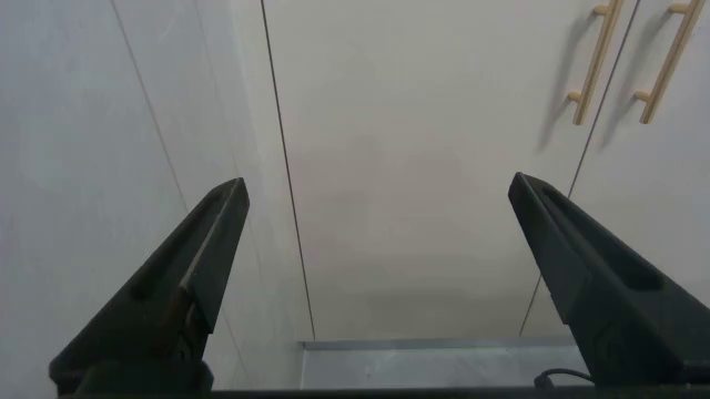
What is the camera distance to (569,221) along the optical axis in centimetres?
10.1

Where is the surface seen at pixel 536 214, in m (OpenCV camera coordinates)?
(0.056, 0.003, 0.110)

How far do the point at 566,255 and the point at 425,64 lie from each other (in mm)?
461

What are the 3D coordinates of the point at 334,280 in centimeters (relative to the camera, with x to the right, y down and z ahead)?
(-4.0, 15.5, 73.2)

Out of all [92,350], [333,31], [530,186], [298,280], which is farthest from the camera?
[298,280]

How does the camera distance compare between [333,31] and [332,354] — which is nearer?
[333,31]

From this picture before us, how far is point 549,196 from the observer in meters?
0.11

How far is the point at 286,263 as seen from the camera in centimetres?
68.3

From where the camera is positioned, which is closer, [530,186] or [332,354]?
[530,186]

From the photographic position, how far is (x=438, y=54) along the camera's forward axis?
49.7 centimetres

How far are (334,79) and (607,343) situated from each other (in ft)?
1.55

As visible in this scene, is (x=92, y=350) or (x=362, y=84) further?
(x=362, y=84)

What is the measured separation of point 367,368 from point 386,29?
623 millimetres

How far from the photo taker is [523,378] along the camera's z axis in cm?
71.1

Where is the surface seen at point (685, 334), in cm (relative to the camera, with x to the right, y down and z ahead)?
(6.1, 2.4, 6.6)

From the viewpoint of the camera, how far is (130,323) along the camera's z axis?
70 mm

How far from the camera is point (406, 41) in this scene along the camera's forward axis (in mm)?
481

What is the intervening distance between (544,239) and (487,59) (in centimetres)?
46.9

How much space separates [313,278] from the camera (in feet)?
2.37

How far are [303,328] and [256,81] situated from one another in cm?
55.8

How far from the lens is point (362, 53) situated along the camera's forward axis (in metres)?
0.48

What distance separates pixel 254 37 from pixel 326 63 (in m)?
0.10

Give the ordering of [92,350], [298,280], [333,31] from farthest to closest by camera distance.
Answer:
[298,280] > [333,31] > [92,350]
